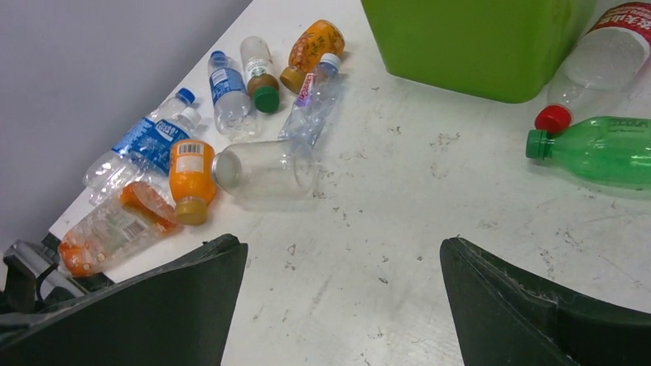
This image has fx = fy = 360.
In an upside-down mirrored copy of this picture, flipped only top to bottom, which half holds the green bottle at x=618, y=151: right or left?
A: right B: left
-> A
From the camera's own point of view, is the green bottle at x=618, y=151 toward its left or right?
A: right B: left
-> A
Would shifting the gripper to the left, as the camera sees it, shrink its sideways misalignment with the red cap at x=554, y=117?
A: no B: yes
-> A
